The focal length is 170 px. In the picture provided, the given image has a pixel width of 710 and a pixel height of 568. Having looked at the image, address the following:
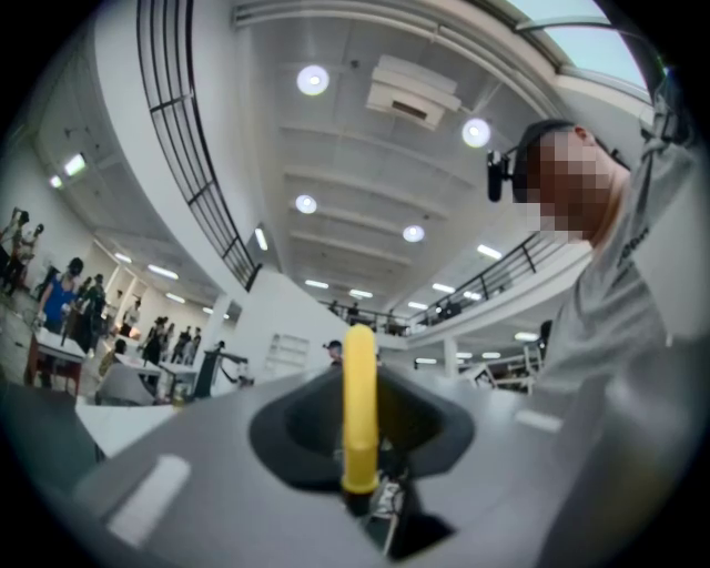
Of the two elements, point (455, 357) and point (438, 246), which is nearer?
point (455, 357)

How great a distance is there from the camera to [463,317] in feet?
12.208

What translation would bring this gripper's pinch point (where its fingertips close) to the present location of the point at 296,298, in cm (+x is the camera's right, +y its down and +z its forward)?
(-179.4, 37.0, 460.6)

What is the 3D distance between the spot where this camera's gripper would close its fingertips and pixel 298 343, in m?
4.553

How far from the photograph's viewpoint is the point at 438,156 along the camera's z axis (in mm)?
3625

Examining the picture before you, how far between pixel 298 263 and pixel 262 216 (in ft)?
14.388

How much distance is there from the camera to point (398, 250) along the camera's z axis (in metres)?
7.247

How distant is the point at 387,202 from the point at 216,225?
16.309 feet

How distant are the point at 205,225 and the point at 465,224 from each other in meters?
6.652

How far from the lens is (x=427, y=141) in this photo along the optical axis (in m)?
3.335

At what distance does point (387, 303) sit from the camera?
974.6 cm

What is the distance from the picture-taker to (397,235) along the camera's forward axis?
6537 mm

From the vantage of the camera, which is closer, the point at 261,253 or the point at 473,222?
the point at 473,222

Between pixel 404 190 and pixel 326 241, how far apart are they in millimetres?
3828

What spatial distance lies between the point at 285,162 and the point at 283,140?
0.734 m

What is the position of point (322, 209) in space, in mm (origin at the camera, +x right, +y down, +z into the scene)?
(-1312, -2797, 5797)

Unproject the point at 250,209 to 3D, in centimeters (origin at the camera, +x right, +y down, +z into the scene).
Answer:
(-293.5, -206.4, 387.4)

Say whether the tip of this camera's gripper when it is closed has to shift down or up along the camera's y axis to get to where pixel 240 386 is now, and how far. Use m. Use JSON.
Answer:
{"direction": "down", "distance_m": 2.190}

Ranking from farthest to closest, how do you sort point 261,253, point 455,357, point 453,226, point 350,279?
point 350,279 > point 261,253 > point 453,226 > point 455,357

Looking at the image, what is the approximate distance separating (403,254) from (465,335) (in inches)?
177.98

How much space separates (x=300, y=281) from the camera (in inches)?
393.98

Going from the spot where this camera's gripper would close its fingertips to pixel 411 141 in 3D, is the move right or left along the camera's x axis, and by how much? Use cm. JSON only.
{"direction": "right", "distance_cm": 136.5}

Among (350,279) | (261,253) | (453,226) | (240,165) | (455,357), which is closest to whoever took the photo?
(240,165)

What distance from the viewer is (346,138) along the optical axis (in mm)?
3635

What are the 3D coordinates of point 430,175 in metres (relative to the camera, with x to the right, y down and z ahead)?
(2.188, -3.260, 4.249)

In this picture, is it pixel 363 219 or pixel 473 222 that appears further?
pixel 363 219

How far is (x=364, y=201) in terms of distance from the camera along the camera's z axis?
5.425 metres
